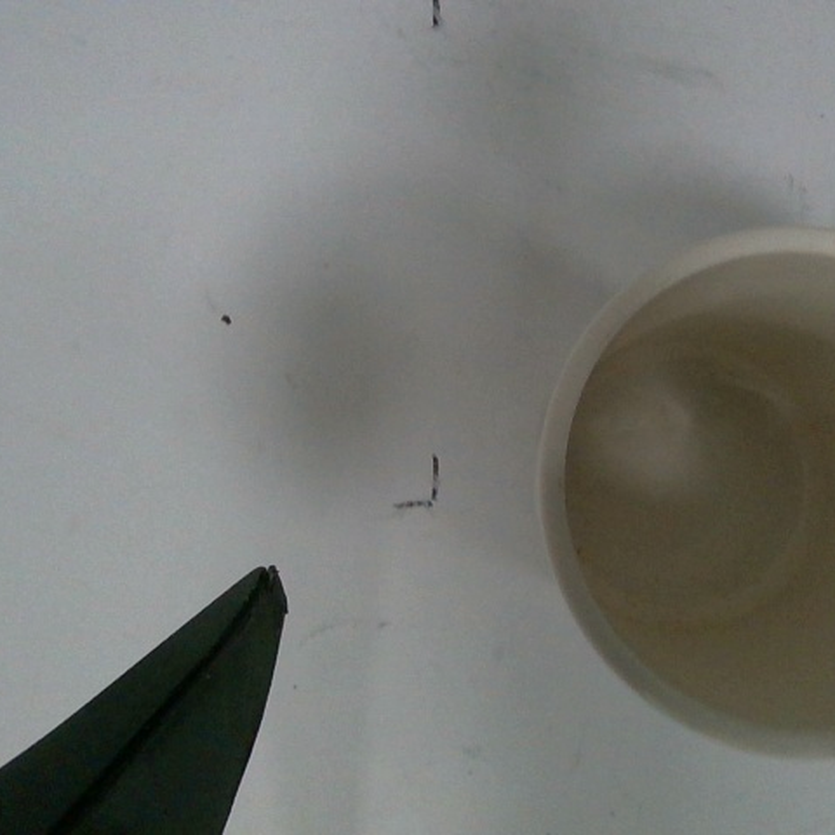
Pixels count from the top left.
Question: Robot, how far forward along the tool axis is the mug at <794, 489> from your fingertips?
Answer: about 0.085 m

Question: teleop check: sideways distance from claw to the mug at <794, 489>?
Answer: 0.079 m to the right

